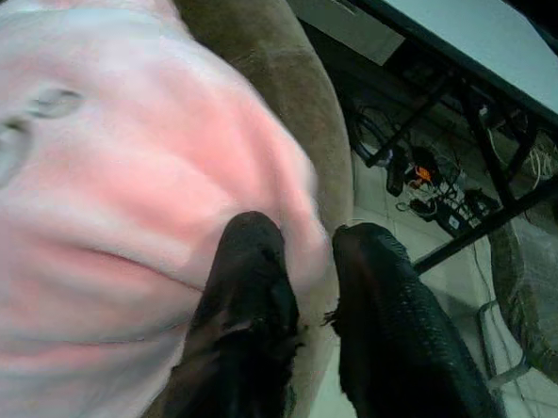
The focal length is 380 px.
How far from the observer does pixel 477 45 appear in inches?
23.25

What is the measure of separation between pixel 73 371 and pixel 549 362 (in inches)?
40.58

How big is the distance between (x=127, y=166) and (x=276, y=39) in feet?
0.952

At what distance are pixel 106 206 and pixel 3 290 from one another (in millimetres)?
32

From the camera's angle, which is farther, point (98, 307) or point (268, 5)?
point (268, 5)

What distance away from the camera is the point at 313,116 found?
0.333 m

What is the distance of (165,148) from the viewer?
10.6cm

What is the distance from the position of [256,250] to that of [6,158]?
71 mm

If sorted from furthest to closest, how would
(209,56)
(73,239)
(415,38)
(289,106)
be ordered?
(415,38), (289,106), (209,56), (73,239)

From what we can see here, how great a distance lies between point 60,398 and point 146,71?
9.7 centimetres

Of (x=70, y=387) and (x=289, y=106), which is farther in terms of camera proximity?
(x=289, y=106)

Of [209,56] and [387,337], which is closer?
[387,337]

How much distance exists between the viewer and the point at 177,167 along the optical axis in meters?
0.104

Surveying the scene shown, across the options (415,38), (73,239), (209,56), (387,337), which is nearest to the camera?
(387,337)

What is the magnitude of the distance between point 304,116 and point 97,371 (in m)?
0.264

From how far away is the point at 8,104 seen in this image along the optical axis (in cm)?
10.5

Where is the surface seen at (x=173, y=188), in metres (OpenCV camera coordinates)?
(-0.027, -0.005, 0.099)

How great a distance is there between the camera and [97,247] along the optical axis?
3.63 inches

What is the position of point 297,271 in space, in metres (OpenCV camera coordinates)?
(0.005, 0.018, 0.109)

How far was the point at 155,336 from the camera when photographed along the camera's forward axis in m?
0.110

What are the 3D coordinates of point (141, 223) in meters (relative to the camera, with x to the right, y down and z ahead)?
(-0.034, 0.004, 0.096)

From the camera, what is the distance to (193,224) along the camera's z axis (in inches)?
3.90

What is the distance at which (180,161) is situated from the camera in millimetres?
106
